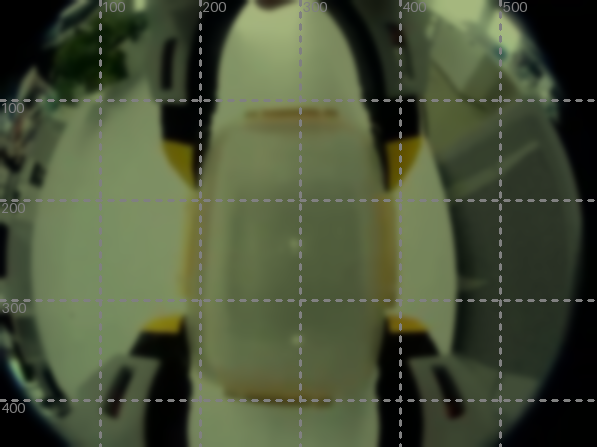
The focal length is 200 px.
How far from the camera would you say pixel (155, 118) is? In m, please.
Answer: 0.224
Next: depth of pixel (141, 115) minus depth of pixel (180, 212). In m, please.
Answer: 0.050
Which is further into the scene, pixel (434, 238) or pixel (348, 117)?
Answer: pixel (348, 117)
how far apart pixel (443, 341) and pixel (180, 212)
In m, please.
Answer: 0.314
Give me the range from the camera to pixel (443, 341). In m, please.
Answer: 0.136
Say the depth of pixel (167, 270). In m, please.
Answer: 0.170
